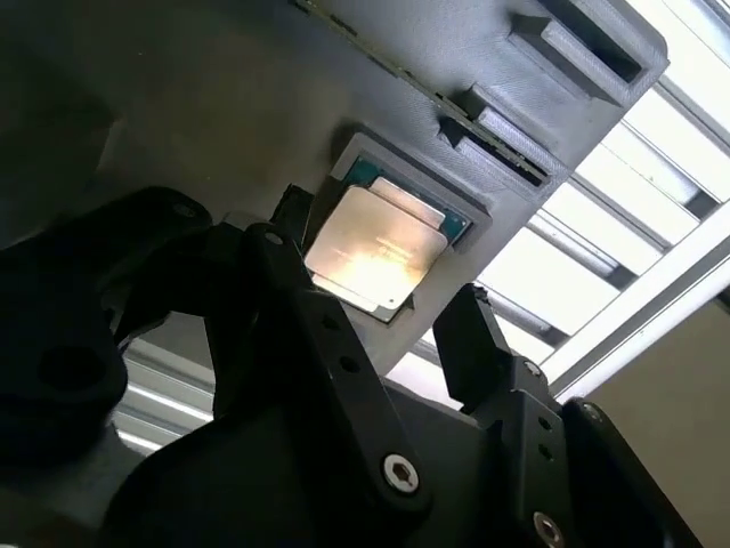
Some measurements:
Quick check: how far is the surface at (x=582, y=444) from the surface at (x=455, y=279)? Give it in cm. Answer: 9.1
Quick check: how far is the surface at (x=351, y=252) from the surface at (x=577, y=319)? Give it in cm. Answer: 11.5
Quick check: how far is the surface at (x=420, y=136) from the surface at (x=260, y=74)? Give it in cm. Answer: 5.6
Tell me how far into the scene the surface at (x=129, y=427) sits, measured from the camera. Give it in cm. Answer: 24.1
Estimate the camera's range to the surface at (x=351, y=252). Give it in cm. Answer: 16.1
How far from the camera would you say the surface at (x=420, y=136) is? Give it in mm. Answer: 154
